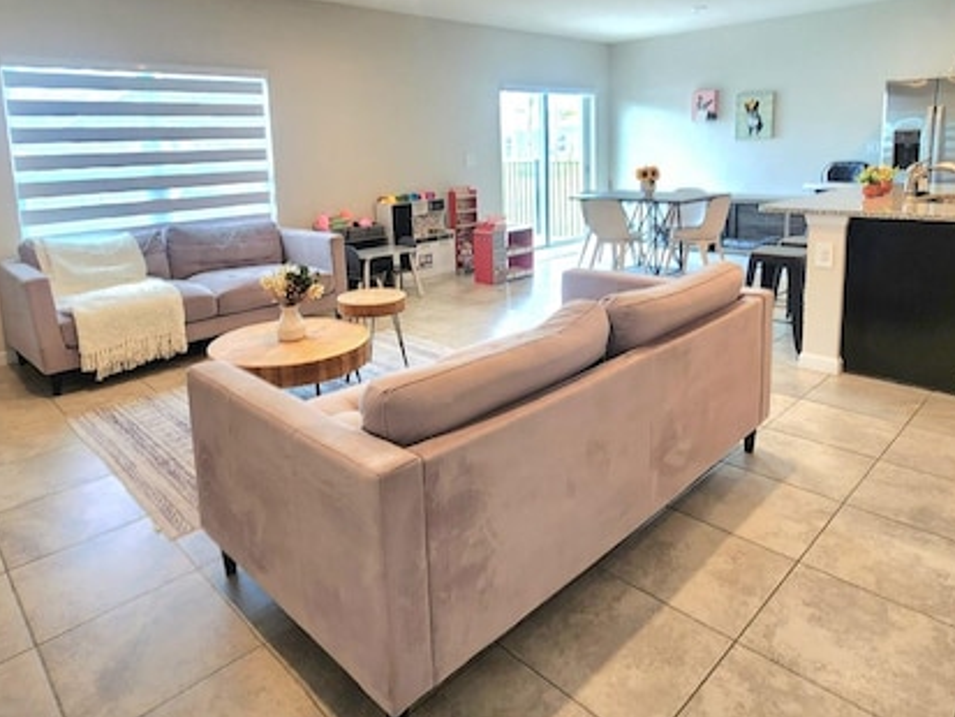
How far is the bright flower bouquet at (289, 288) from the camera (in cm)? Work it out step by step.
Edge pixels: (260, 285), (324, 285)
Real span ~ 29.2 cm
Span in the image = 324 - 260 = 64 px
Focal length ~ 660 px
Depth = focal length * real span / span in the image = 660 * 29.2 / 64 = 301.1 cm
